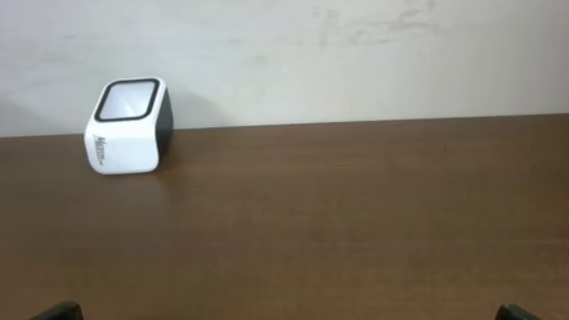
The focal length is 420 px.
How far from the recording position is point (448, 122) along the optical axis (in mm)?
593

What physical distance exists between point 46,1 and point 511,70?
643mm

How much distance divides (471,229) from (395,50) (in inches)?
11.25

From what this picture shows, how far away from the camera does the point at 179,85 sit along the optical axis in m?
0.620

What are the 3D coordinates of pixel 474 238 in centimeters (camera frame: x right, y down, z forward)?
(16.9, 7.0, 36.9)

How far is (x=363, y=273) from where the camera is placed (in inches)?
13.47

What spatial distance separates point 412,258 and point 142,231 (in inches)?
10.26

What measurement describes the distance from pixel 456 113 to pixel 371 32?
0.571 feet

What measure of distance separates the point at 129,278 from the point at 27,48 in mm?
439

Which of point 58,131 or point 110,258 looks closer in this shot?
point 110,258

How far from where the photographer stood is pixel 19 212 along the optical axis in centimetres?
47.0

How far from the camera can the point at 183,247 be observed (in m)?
0.391

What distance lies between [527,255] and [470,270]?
55 mm

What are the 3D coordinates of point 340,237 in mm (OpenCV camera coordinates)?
(52, 72, 386)

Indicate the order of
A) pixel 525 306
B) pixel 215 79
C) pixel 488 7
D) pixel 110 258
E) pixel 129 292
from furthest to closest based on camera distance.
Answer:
pixel 215 79
pixel 488 7
pixel 110 258
pixel 129 292
pixel 525 306

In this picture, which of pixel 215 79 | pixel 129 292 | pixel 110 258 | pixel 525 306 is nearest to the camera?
pixel 525 306

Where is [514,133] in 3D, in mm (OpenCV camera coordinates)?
(303, -35, 548)

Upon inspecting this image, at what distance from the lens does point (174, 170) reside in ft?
1.747

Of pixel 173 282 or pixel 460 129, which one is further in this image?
pixel 460 129

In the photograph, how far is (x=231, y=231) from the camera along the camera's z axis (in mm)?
406

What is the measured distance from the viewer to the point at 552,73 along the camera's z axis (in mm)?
567

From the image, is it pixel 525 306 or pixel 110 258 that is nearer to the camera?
pixel 525 306

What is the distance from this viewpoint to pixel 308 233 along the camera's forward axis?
1.298 feet
